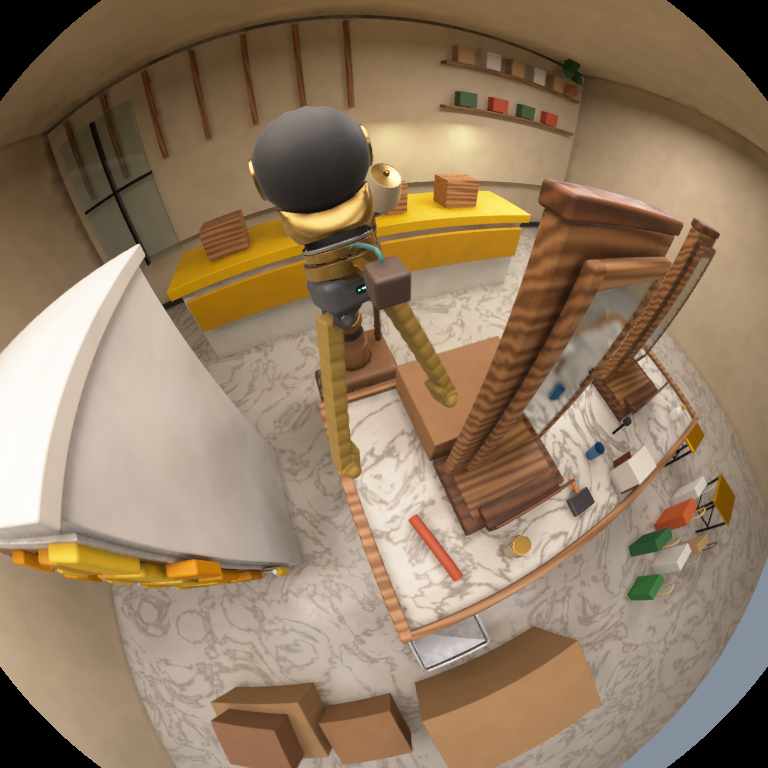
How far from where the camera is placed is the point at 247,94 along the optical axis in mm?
1541

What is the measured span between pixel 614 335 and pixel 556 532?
2.879 feet

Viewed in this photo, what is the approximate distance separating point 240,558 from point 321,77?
3830 mm

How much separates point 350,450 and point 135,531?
60.8 centimetres

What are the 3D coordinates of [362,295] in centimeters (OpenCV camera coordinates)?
(-1.8, -7.4, 23.2)

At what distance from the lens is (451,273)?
2.807 m

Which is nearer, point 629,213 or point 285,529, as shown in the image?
point 629,213

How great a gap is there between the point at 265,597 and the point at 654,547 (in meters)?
2.717

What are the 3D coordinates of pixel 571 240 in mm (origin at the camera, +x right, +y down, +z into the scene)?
(241, -185, 283)

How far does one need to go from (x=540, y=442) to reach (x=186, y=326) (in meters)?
3.749

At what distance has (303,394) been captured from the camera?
91.27 inches

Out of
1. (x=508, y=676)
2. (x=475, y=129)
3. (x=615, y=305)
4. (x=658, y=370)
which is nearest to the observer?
(x=615, y=305)

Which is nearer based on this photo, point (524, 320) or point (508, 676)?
point (524, 320)

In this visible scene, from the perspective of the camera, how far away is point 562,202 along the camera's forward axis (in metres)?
0.244

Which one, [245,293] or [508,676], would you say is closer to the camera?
[508,676]

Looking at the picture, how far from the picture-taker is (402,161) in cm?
274.0

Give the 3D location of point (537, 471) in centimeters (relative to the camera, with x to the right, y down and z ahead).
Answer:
(64.5, 36.8, 105.2)

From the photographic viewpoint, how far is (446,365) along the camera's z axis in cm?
123.6

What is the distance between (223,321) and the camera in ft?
7.167

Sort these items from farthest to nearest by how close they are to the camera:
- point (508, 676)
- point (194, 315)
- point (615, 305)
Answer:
point (194, 315), point (508, 676), point (615, 305)

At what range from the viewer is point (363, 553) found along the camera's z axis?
1612 mm

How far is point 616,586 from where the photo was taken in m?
1.252

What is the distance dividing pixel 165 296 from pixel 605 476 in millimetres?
4851
